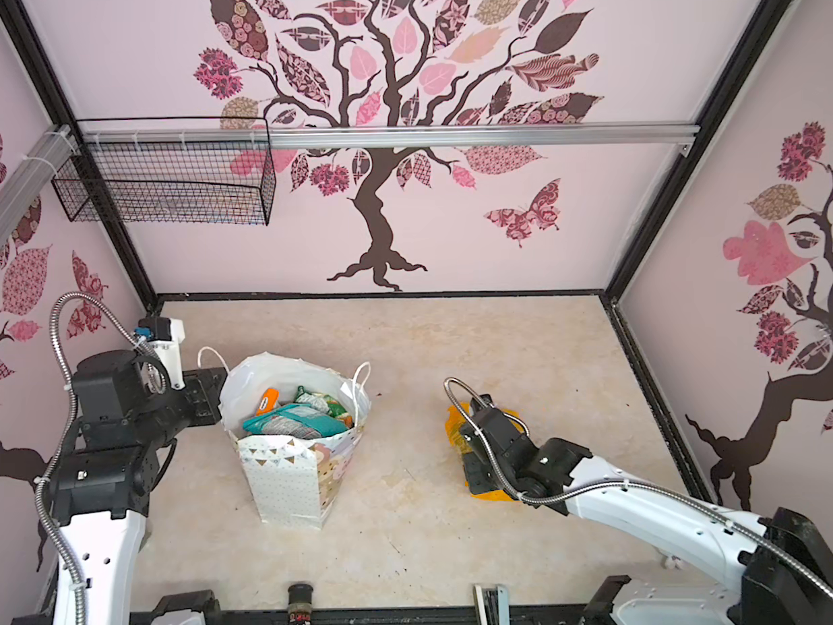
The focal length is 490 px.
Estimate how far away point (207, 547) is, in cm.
84.6
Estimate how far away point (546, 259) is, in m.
1.21
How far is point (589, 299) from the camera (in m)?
1.25
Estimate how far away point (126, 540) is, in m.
0.45
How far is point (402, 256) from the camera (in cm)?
121.1
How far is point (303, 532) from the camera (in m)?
0.86
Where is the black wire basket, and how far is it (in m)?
(127, 182), 1.228 m
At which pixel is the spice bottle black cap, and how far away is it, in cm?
(300, 617), 74.9 cm
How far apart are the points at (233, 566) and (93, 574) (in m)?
0.45
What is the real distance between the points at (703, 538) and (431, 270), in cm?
87.5
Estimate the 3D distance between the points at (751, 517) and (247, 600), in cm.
69.8
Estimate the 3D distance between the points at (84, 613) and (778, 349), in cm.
101.4
